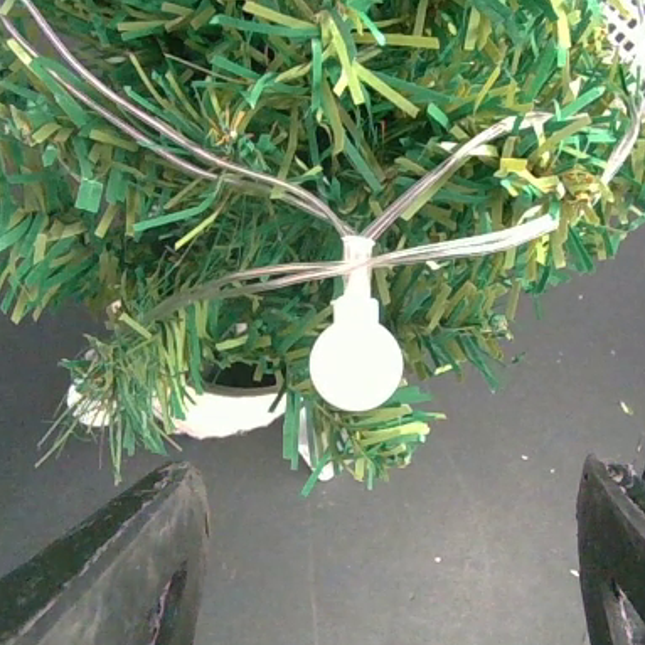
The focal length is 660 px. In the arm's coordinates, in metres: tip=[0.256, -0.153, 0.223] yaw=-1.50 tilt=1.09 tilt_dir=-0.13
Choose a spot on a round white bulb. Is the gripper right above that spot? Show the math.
Round white bulb: at (354, 362)
Going straight down, the gripper lands at: (205, 638)
Gap right in the picture ≈ -0.006 m, ignoring height (the point only appears right of the landing spot because of the viewpoint)
Gap up in the picture ≈ 0.023 m
Picture right, in the arm's axes = (cos(yaw), sin(yaw)) = (cos(-1.50), sin(-1.50)) = (0.071, -0.997)
Picture up, in the arm's axes = (-sin(yaw), cos(yaw)) = (0.997, 0.071)
Move = gap right × picture right + gap up × picture up = -0.006 × (0.071, -0.997) + 0.023 × (0.997, 0.071) = (0.023, 0.008) m
Goal = tip + move = (0.256, -0.153) + (0.023, 0.008) = (0.279, -0.145) m
Distance to move = √(0.023² + 0.008²) = 0.024 m
Lined up (within 0.02 m)? 0.024 ≥ 0.02, so no
